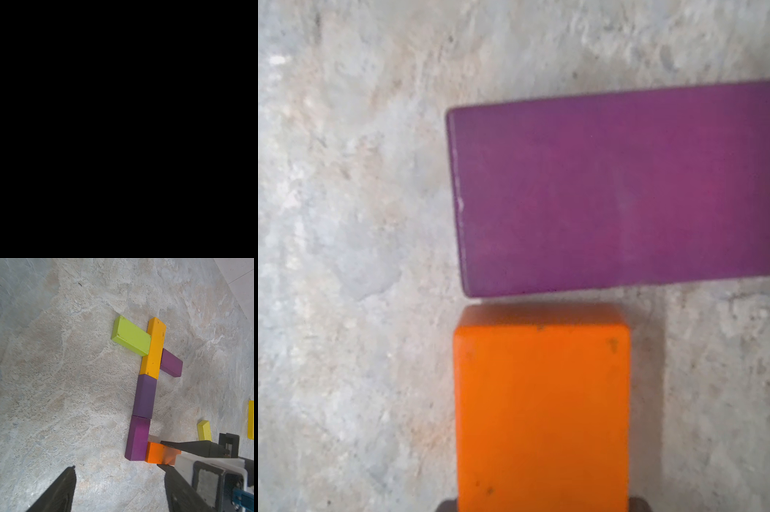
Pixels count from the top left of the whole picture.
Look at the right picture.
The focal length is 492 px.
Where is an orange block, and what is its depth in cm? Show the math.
Position in the image: (541, 406)
Edges: (458, 478), (628, 478)
Size in pixels = 628 - 458 = 170 px
Actual size ≈ 2.8 cm
Depth = focal length * actual size / size in pixels = 492 * 2.8 / 170 = 8.1 cm
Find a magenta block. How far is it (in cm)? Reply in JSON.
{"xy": [639, 187], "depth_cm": 8.2}
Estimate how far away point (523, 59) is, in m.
0.094
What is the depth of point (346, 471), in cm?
10.4
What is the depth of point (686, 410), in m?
0.102
